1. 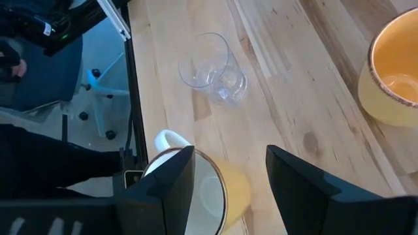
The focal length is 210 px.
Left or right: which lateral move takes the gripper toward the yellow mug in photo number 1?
right
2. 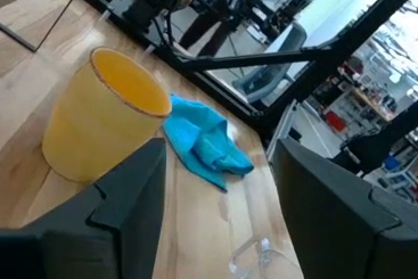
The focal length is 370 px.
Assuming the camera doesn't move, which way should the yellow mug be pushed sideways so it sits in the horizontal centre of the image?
right
